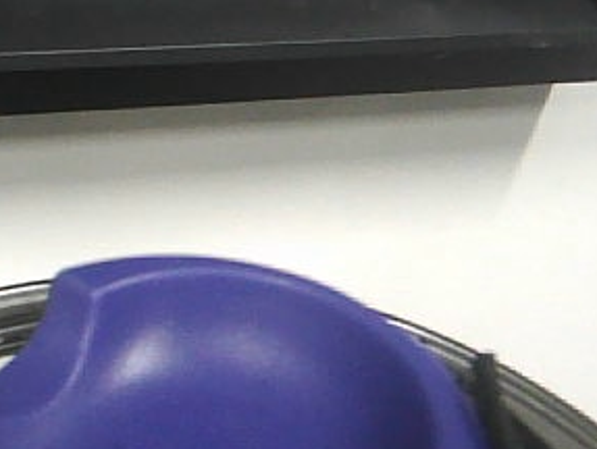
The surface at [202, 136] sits 17 inches from the camera.
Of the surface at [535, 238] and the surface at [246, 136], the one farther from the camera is the surface at [535, 238].
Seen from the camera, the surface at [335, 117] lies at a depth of 18 inches.
